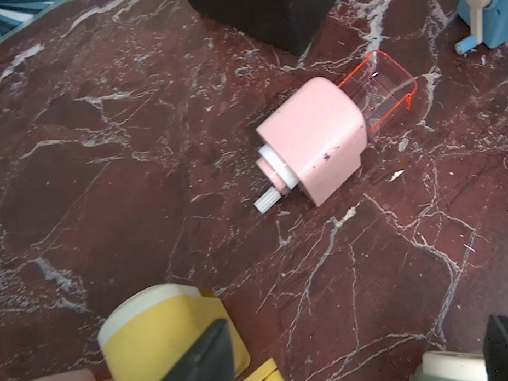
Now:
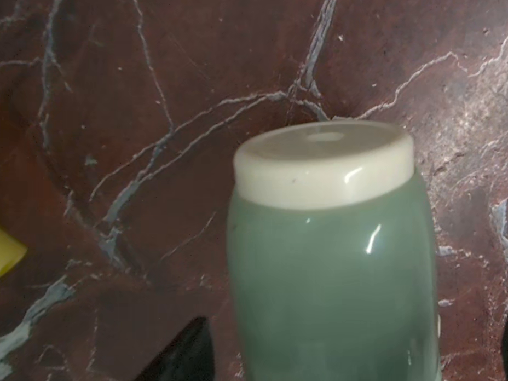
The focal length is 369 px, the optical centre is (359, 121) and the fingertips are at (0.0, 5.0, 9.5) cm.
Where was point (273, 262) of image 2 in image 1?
out of view
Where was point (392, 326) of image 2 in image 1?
out of view
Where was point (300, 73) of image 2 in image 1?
[434, 325]
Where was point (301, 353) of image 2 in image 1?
out of view
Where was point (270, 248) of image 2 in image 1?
out of view
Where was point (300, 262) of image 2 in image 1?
out of view
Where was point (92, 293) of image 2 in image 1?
out of view
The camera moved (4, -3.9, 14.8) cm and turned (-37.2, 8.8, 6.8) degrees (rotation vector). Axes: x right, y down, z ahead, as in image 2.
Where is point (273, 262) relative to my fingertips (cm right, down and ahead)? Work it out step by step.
Same point in image 1: out of view, so can't triangulate
Estimated depth ≈ 8.2 cm
Right of the camera ≈ -1.9 cm
Down from the camera ≈ 2.9 cm
Offset = (right, down, depth) - fingertips = (-1.9, 2.9, 8.2) - (0.0, 5.0, 9.5) = (-1.9, -2.1, -1.3) cm
Between the fingers? no
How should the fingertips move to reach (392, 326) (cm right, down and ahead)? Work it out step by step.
Same point in image 1: out of view, so can't triangulate
Estimated depth ≈ 8.8 cm
Right of the camera ≈ 0.8 cm
Down from the camera ≈ 4.6 cm
Offset = (right, down, depth) - fingertips = (0.8, 4.6, 8.8) - (0.0, 5.0, 9.5) = (0.8, -0.4, -0.7) cm
Between the fingers? yes
